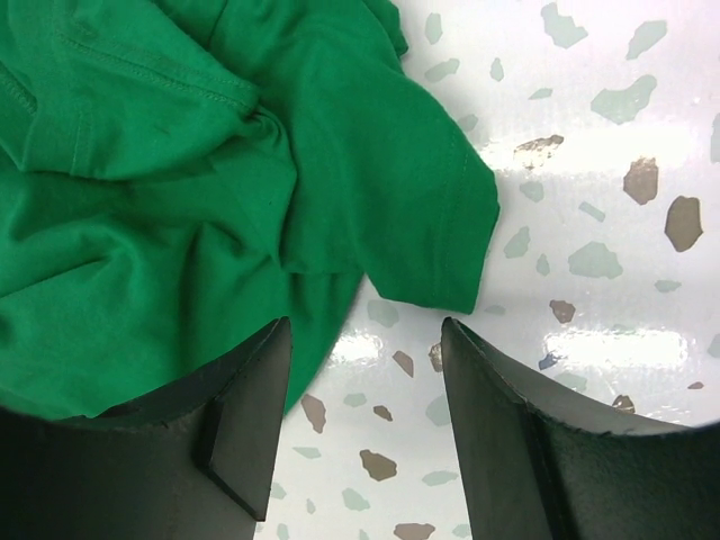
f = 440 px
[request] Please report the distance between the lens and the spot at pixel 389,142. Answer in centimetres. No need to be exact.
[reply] 18 centimetres
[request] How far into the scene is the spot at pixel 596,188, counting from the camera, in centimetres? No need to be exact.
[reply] 17 centimetres
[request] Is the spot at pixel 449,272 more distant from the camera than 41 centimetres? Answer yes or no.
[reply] no
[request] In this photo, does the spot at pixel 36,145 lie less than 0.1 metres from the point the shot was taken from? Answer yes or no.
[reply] no
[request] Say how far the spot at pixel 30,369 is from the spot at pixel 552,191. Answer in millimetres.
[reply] 228 millimetres
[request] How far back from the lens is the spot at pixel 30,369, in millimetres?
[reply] 184 millimetres
